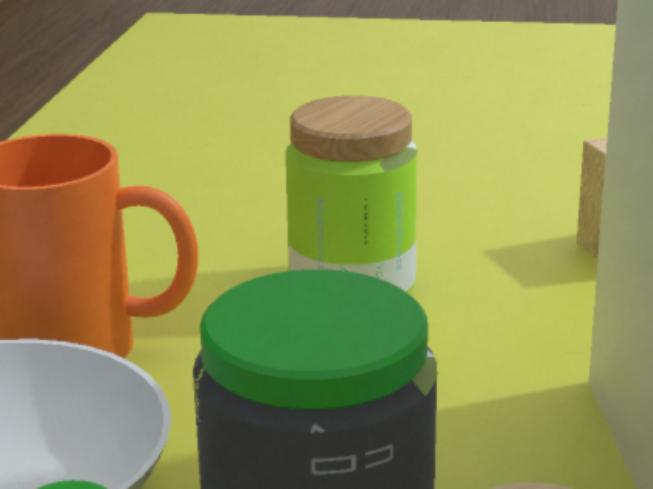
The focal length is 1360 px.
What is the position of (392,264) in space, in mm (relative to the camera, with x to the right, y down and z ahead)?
(34, 10, 699)

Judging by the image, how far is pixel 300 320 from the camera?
479mm

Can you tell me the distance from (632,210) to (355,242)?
0.169 m

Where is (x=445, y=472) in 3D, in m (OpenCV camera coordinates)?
(0.050, 0.096, 0.578)

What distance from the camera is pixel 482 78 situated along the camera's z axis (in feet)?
3.469

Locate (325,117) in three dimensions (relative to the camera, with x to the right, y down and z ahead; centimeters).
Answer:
(0.0, -6.4, 68.9)

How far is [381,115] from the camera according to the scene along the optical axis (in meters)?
0.689

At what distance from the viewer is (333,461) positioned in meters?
0.456

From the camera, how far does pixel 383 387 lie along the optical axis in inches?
17.95

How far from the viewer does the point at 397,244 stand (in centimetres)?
69.6

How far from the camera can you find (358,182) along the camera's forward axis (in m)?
0.672

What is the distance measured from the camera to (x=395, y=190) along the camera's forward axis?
0.683 meters

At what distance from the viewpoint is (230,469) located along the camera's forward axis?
1.543ft
